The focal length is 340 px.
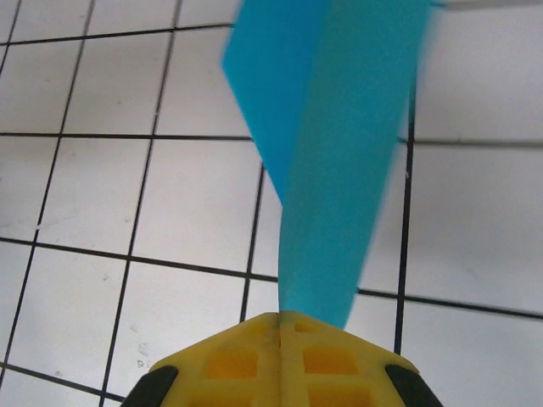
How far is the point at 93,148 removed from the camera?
291mm

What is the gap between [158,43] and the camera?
294 mm

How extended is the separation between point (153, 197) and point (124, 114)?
8.3 centimetres

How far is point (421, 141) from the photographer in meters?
0.22

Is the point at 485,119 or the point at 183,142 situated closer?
the point at 485,119

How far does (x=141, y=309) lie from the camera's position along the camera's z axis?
25.0cm

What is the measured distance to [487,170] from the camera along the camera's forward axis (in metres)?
0.20

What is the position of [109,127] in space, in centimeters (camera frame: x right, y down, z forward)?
(-14.2, -7.0, 29.1)

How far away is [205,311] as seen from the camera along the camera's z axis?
0.776ft

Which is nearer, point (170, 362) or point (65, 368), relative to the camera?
point (170, 362)

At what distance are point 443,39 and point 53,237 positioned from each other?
341 mm

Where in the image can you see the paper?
[339, 162]

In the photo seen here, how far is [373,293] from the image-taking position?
0.21m

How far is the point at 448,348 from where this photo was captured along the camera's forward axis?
0.634ft

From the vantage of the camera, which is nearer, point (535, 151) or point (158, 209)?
point (535, 151)

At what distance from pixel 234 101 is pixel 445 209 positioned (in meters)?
0.17

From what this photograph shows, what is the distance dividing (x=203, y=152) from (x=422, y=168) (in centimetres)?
15.8

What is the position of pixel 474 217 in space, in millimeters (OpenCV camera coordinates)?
(124, 6, 202)
